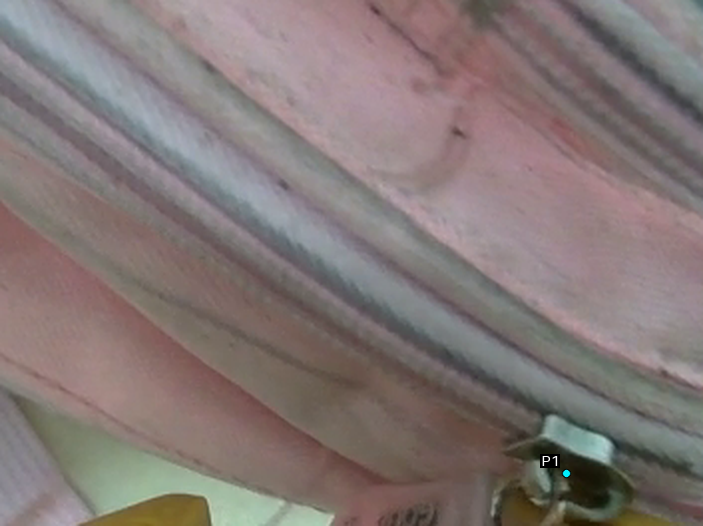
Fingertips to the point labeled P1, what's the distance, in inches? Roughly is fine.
1 inch

